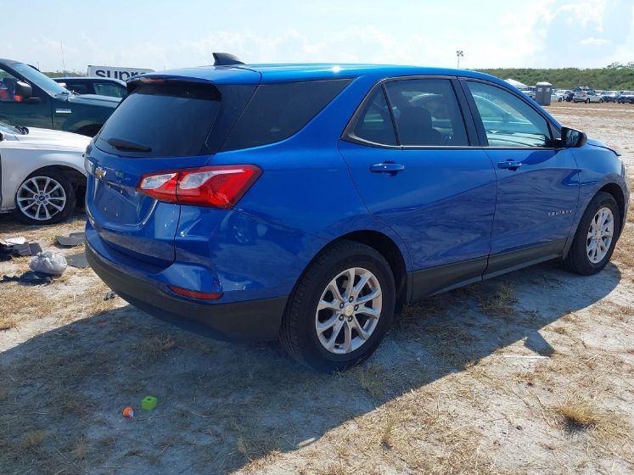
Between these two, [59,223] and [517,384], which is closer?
[517,384]

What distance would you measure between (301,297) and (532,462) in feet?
4.59

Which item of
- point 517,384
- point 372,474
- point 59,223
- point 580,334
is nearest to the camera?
point 372,474

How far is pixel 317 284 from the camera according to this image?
3274 mm

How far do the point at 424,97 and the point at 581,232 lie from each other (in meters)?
2.23

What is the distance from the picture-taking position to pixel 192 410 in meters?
3.25

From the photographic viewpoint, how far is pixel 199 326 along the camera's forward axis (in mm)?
3116

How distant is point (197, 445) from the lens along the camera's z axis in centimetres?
295

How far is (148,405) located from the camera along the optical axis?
327cm

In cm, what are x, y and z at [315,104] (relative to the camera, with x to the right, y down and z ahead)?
(-1, -75, 338)

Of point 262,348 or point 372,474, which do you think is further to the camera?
point 262,348

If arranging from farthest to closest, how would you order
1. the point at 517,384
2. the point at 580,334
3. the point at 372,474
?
the point at 580,334, the point at 517,384, the point at 372,474

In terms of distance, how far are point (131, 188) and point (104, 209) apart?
1.45 feet

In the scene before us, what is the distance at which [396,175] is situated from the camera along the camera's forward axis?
359cm

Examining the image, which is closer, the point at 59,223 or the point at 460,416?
the point at 460,416

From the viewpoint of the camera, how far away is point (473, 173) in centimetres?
403

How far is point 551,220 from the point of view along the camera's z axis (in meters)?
4.79

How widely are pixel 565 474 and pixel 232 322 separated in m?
1.75

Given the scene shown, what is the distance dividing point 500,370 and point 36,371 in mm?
2818

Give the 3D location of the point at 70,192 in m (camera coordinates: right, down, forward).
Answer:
(-2.85, -0.53, 7.02)

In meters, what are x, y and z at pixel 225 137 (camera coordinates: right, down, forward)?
(-0.47, -0.51, 3.06)

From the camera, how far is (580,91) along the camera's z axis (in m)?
62.4

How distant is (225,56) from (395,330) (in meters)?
2.20
